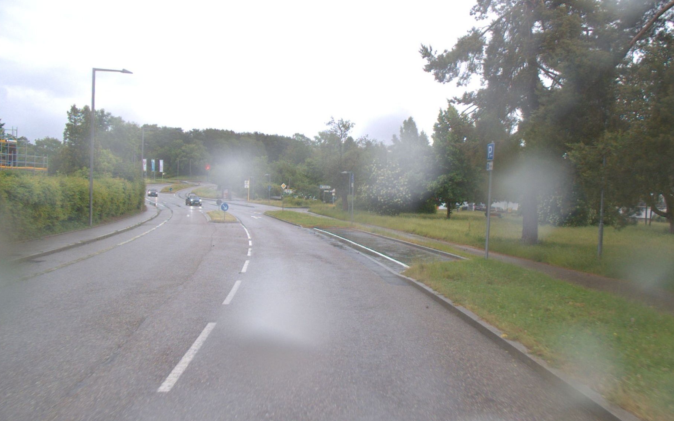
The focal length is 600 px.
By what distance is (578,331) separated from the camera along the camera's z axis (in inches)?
284

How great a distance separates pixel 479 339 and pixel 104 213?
34.8 m

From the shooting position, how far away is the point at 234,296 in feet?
33.8

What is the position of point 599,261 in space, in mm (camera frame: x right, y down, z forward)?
(7200, 1334, 16305)

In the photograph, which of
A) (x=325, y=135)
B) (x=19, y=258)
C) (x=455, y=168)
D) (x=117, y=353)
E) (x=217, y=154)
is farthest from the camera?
(x=325, y=135)

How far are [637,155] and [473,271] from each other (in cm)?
387

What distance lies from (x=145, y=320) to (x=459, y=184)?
143ft

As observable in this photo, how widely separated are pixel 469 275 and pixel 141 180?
176 ft

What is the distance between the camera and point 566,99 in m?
14.0

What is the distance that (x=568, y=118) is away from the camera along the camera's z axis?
48.7 ft

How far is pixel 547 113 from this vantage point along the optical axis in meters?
15.7

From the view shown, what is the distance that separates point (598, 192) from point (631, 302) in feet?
27.2

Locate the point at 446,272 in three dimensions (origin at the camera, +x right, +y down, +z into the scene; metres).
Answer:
(2.32, 1.25, 12.59)

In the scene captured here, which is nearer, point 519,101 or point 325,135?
point 519,101

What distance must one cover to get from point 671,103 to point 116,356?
997cm

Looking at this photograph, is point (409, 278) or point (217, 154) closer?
point (409, 278)

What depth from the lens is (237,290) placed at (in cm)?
1084

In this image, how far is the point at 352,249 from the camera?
21.0 m

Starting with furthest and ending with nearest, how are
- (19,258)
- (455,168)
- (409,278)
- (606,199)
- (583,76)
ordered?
(455,168), (606,199), (19,258), (583,76), (409,278)

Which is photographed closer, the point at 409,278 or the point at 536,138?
the point at 409,278

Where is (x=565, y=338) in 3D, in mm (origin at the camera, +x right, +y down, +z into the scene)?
(2445, 1303, 6379)

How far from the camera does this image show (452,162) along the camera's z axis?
48.9 m

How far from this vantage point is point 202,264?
15.5m
